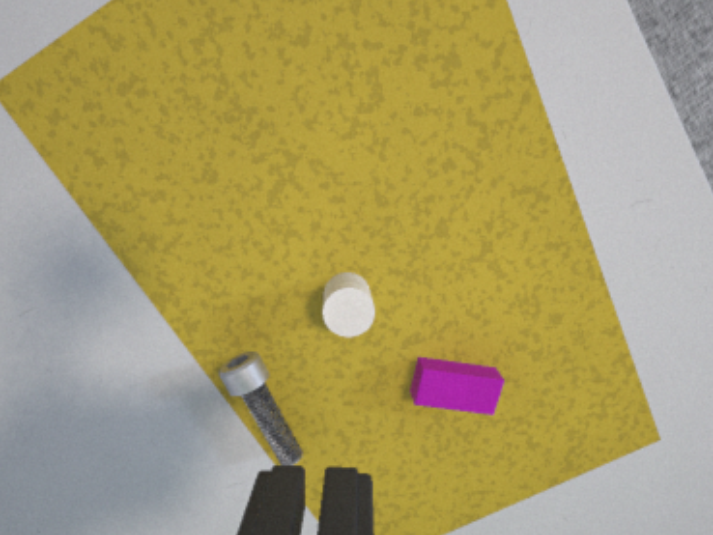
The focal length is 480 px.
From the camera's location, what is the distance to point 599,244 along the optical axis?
0.895 feet

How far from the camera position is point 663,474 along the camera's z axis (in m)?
0.31

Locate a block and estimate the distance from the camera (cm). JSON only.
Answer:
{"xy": [456, 385], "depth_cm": 26.8}

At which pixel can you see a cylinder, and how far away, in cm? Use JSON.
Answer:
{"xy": [348, 304], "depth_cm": 24.1}

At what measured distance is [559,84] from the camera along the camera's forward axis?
0.830 ft

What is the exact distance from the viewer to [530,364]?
0.29 m

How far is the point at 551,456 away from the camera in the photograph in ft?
1.00

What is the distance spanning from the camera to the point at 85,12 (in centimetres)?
23.6

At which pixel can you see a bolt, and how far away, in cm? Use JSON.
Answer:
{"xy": [261, 404], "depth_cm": 26.4}

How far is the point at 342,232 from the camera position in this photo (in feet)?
0.86

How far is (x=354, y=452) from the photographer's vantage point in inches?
11.66
